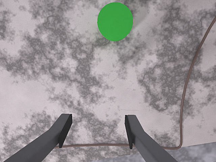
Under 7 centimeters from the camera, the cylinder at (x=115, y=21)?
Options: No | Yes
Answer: No
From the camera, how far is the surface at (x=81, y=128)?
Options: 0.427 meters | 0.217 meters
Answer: 0.217 meters
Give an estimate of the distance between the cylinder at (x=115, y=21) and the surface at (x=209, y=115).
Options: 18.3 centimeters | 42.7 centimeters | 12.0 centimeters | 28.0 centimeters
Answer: 18.3 centimeters
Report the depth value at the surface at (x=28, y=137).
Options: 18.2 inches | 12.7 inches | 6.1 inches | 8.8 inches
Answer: 8.8 inches
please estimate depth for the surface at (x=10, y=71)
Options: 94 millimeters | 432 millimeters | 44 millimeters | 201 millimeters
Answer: 201 millimeters
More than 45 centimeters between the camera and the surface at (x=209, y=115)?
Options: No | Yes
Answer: No
